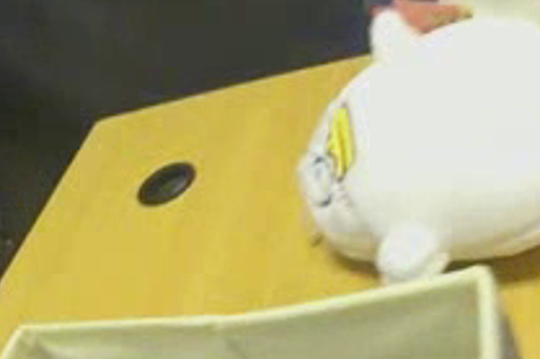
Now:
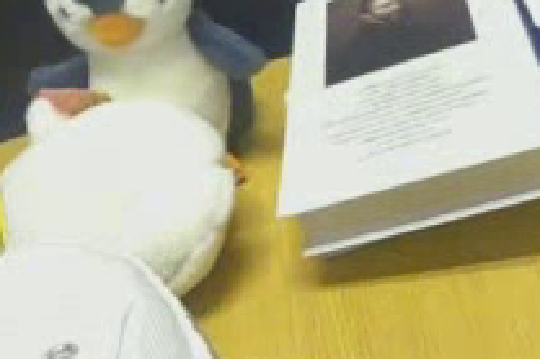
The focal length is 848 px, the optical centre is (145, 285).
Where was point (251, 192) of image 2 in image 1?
out of view
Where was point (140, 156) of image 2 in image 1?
[513, 78]
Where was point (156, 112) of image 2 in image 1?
[527, 33]
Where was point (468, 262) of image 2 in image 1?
out of view
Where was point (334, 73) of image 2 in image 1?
out of view
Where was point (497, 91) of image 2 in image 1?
out of view
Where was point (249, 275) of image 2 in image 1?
out of view
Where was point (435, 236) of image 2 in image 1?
out of view
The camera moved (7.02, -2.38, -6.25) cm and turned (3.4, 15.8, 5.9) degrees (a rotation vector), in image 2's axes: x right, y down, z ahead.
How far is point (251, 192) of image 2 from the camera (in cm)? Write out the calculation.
In image 1: out of view, so can't triangulate
Depth by eye ≈ 60.8 cm
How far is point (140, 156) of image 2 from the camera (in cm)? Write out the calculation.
In image 1: (513, 78)
Lens distortion: too large to triangulate
Depth by eye ≈ 51.8 cm
